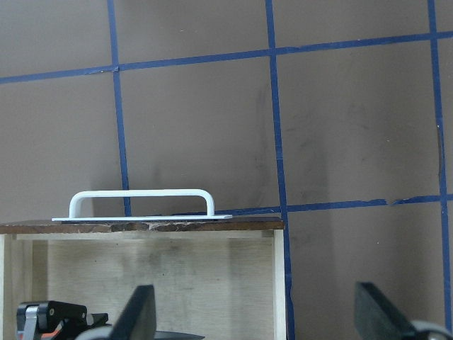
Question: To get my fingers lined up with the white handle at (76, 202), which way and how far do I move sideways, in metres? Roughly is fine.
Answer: 0.19 metres to the left

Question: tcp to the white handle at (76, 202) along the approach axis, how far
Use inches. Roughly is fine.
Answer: roughly 9 inches

